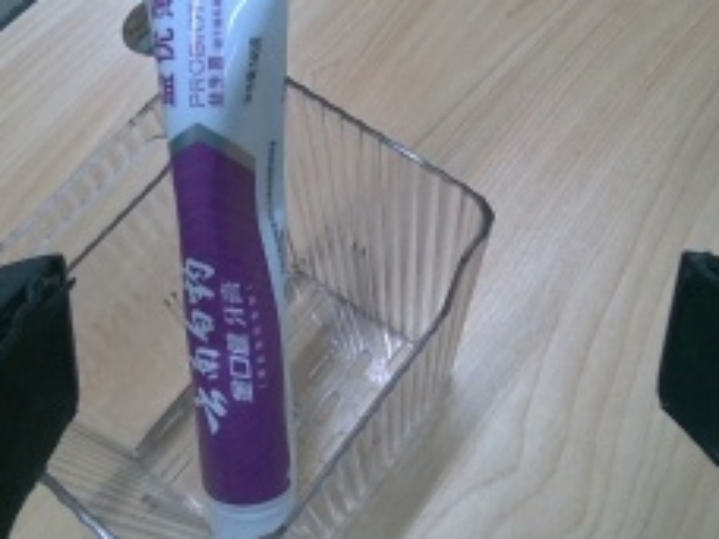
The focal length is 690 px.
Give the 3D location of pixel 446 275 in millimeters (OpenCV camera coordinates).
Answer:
(25, 2, 203)

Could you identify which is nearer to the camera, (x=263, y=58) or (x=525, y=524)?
(x=263, y=58)

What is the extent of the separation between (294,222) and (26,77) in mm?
207

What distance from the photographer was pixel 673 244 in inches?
10.66

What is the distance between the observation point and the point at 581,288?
0.868ft

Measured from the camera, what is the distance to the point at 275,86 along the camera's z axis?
0.167 m

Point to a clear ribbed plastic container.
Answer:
(420,260)

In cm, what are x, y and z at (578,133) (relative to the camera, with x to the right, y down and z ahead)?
(9.2, -5.8, 29.9)

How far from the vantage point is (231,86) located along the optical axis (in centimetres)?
15.7

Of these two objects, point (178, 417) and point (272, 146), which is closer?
point (272, 146)

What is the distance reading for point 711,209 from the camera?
0.908 ft

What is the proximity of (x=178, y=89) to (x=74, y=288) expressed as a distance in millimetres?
63

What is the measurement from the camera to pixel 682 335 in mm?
94

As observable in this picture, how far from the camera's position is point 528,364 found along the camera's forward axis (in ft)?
0.829

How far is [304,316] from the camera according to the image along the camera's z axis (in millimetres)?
264

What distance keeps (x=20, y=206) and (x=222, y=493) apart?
0.606 feet

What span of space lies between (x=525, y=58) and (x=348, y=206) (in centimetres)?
16.1

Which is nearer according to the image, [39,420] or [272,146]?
[39,420]
